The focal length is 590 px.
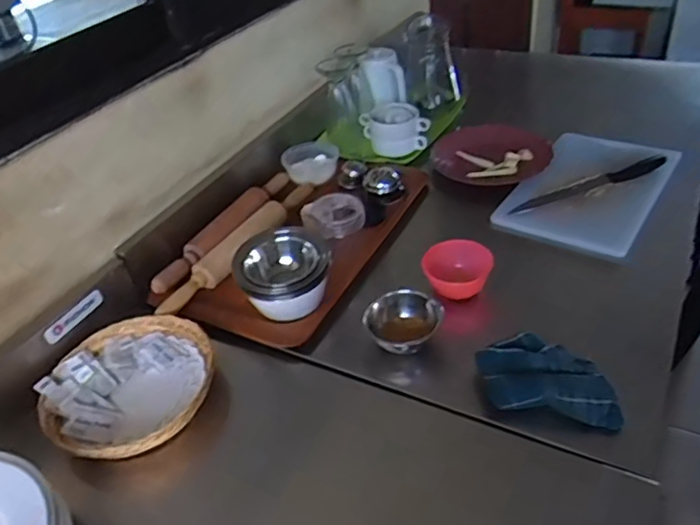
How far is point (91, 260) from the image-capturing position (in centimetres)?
90.1

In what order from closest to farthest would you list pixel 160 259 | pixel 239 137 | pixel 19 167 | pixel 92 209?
pixel 19 167
pixel 92 209
pixel 160 259
pixel 239 137

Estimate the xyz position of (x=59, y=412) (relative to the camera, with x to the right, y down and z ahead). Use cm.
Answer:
(-37.6, 19.5, 76.1)

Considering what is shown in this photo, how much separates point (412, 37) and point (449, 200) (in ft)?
1.293

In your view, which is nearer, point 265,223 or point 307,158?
point 265,223

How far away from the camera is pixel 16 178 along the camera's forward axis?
776 millimetres

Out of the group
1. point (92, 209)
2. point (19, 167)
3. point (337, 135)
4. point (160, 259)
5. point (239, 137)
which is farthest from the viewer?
point (337, 135)

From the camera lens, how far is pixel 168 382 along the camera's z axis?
31.55 inches

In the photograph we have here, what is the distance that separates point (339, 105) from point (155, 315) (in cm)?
62.6

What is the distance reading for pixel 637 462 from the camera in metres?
1.698

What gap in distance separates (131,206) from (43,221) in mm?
154

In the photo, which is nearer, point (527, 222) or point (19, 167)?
point (19, 167)

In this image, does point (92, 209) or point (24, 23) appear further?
point (24, 23)

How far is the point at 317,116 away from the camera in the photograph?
4.157ft

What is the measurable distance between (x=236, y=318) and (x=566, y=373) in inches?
18.71

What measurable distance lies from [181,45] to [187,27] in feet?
0.180

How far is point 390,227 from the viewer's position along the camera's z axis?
3.595ft

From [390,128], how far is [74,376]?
74.1 cm

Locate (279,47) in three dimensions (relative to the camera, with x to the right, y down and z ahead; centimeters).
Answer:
(-14.5, -44.0, 120.5)

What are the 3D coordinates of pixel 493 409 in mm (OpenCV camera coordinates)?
(177, 181, 726)

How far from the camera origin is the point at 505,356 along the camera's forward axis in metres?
0.752

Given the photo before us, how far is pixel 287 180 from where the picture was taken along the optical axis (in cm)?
114.3

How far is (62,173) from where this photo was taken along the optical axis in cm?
84.5
